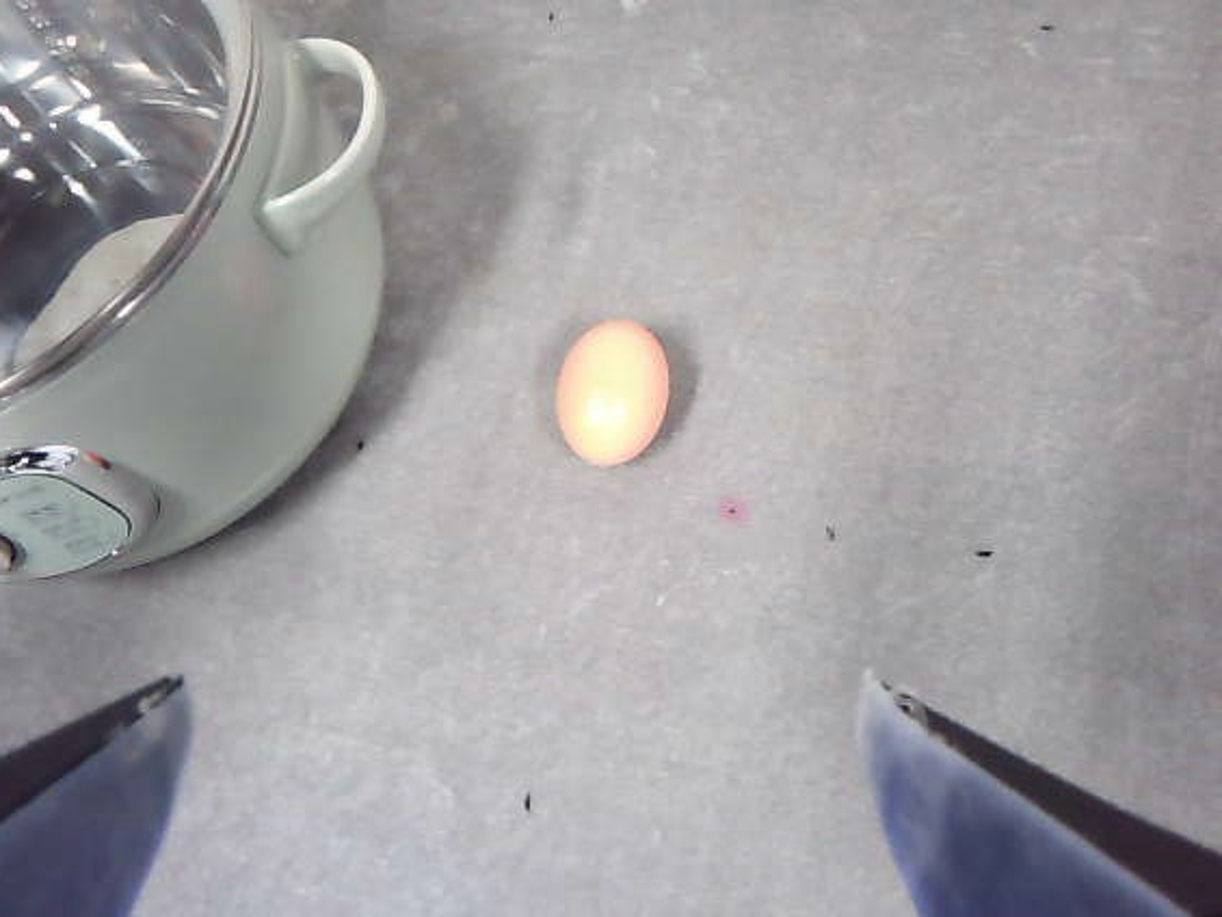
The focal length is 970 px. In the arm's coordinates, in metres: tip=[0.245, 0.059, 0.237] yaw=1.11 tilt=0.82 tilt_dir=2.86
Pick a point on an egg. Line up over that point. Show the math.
Egg: at (613, 377)
Where the gripper would land: (655, 861)
Error right in the image ≈ -0.006 m
Error up in the image ≈ 0.165 m
Image right, in the arm's axes = (cos(yaw), sin(yaw)) = (cos(1.11), sin(1.11)) = (0.445, 0.896)
Image up, in the arm's axes = (-sin(yaw), cos(yaw)) = (-0.896, 0.445)
Move = error right × image right + error up × image up = -0.006 × (0.445, 0.896) + 0.165 × (-0.896, 0.445) = (-0.151, 0.068) m
Target = tip + move = (0.245, 0.059) + (-0.151, 0.068) = (0.094, 0.127) m
Distance to move = √((-0.151)² + 0.068²) = 0.166 m
Lined up to begin with (within 0.02 m)? 0.166 ≥ 0.02, so no
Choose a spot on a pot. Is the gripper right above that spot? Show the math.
Pot: at (113, 228)
Where the gripper would land: (655, 861)
Error right in the image ≈ -0.235 m
Error up in the image ≈ 0.271 m
Image right, in the arm's axes = (cos(yaw), sin(yaw)) = (cos(1.11), sin(1.11)) = (0.445, 0.896)
Image up, in the arm's axes = (-sin(yaw), cos(yaw)) = (-0.896, 0.445)
Move = error right × image right + error up × image up = -0.235 × (0.445, 0.896) + 0.271 × (-0.896, 0.445) = (-0.347, -0.090) m
Target = tip + move = (0.245, 0.059) + (-0.347, -0.090) = (-0.102, -0.031) m
Distance to move = √((-0.347)² + (-0.090)²) = 0.358 m
Lined up (within 0.02 m)? 0.358 ≥ 0.02, so no
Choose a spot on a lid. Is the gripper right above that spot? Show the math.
Lid: at (37, 150)
Where the gripper would land: (655, 861)
Error right in the image ≈ -0.243 m
Error up in the image ≈ 0.276 m
Image right, in the arm's axes = (cos(yaw), sin(yaw)) = (cos(1.11), sin(1.11)) = (0.445, 0.896)
Image up, in the arm's axes = (-sin(yaw), cos(yaw)) = (-0.896, 0.445)
Move = error right × image right + error up × image up = -0.243 × (0.445, 0.896) + 0.276 × (-0.896, 0.445) = (-0.355, -0.095) m
Target = tip + move = (0.245, 0.059) + (-0.355, -0.095) = (-0.110, -0.036) m
Distance to move = √((-0.355)² + (-0.095)²) = 0.367 m
Lined up (within 0.02 m)? 0.367 ≥ 0.02, so no
